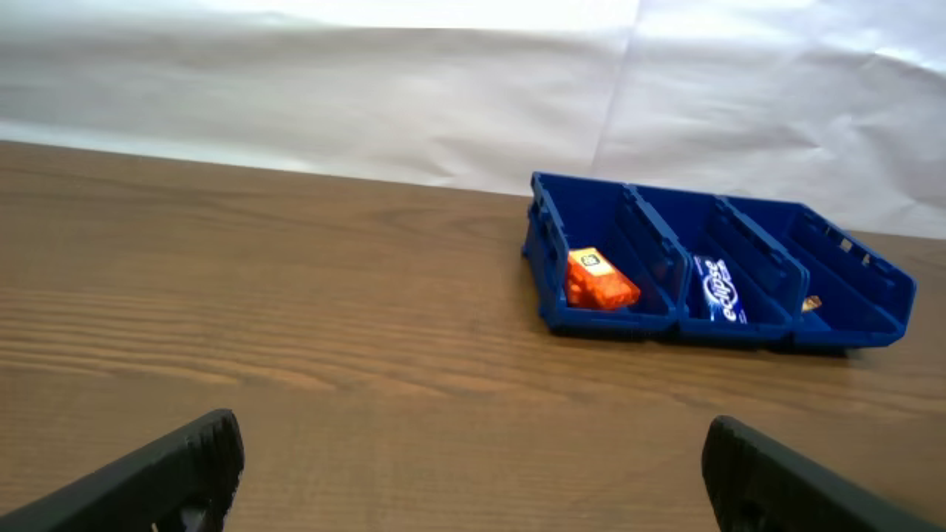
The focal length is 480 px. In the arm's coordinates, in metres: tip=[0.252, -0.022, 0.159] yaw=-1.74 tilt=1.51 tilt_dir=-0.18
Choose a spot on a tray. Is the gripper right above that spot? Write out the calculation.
Tray: at (550, 251)
Going straight down, the gripper lands: below the picture
Offset right in the picture ≈ 0.071 m
Offset up in the picture ≈ 0.290 m
Picture right, in the arm's axes = (cos(yaw), sin(yaw)) = (cos(-1.74), sin(-1.74)) = (-0.168, -0.986)
Picture up, in the arm's axes = (-sin(yaw), cos(yaw)) = (0.986, -0.168)
Move = offset right × picture right + offset up × picture up = 0.071 × (-0.168, -0.986) + 0.290 × (0.986, -0.168) = (0.274, -0.119) m
Goal = tip + move = (0.252, -0.022) + (0.274, -0.119) = (0.526, -0.141) m
Distance to move = √(0.274² + (-0.119)²) = 0.299 m
Lined up (within 0.02 m)? 0.299 ≥ 0.02, so no
